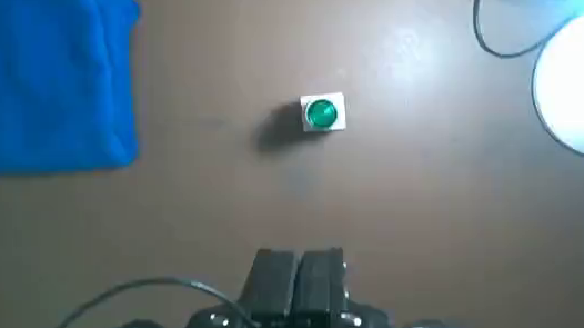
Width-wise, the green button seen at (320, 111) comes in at 2 centimetres.
